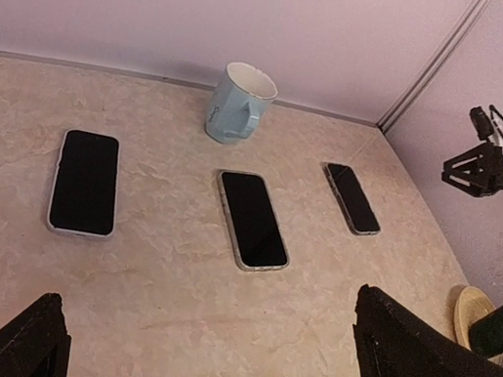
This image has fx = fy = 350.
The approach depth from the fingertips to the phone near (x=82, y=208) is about 226 mm.
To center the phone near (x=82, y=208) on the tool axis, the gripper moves 134 mm left and 133 mm down.
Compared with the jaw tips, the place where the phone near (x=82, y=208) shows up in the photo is higher.
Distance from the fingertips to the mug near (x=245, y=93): 388 mm.
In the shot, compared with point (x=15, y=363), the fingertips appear higher.
